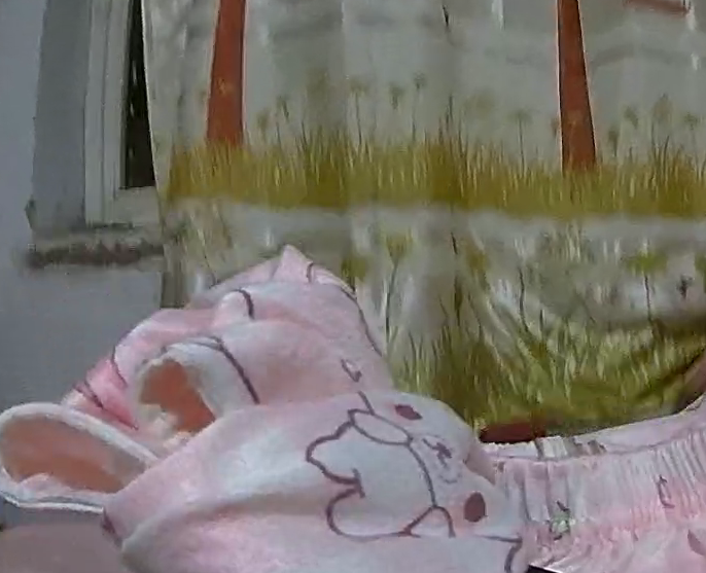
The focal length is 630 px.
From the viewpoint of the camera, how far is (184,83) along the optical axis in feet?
2.834

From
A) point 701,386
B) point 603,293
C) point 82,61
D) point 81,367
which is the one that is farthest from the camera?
point 82,61

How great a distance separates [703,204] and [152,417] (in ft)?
2.970

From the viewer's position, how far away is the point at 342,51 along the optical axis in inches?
31.02

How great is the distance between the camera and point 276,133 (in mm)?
833

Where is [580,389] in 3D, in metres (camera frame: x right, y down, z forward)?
(0.333, 0.148, 0.875)

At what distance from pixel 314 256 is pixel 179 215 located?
0.201 meters

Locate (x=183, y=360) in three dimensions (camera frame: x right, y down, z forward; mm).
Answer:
(-26, 11, 93)

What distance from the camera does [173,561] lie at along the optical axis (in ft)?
0.241

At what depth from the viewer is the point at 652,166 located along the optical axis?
82.1 cm

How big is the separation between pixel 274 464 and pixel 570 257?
2.748 ft

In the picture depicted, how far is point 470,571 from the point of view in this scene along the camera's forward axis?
3.10 inches

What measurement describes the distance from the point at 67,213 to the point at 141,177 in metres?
0.163

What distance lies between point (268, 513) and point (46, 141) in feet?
3.879

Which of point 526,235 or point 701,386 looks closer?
point 701,386

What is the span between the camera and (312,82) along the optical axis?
813mm

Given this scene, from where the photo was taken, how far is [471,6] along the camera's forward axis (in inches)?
33.94

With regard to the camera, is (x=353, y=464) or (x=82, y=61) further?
(x=82, y=61)

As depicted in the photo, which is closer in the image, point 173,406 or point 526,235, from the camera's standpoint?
point 173,406

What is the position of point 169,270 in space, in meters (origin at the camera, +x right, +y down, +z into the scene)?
(-0.255, -0.026, 0.854)

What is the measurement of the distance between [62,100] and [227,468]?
1.224 metres

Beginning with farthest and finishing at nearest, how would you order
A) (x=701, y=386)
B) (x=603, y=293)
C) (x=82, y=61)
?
(x=82, y=61) → (x=603, y=293) → (x=701, y=386)

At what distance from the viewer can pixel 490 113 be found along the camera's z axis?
0.873m
